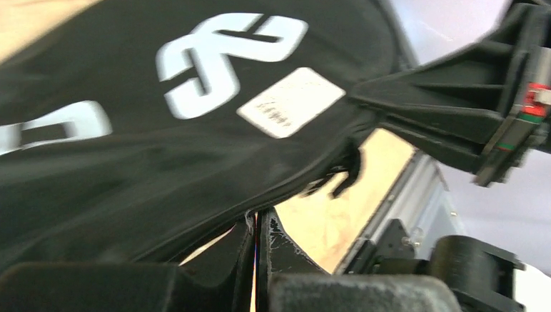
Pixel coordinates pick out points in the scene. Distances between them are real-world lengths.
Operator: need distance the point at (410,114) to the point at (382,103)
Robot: 1.7 cm
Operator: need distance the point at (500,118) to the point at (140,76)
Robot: 22.0 cm
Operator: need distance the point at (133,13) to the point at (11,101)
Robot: 10.6 cm
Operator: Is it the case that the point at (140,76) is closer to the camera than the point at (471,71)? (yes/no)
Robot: no
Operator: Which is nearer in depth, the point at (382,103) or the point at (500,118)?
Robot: the point at (500,118)
